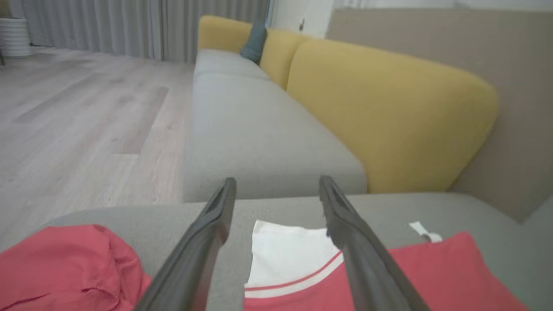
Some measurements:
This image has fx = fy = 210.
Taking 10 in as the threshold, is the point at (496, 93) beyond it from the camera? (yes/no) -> yes
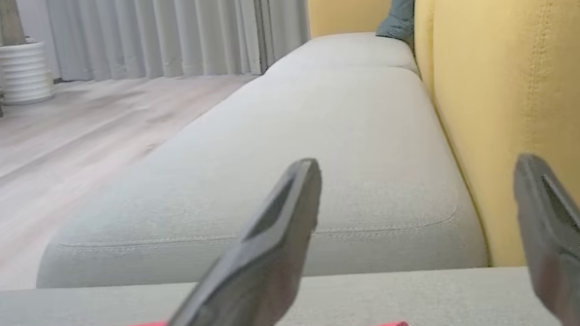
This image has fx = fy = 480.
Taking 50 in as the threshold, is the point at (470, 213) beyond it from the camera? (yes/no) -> no
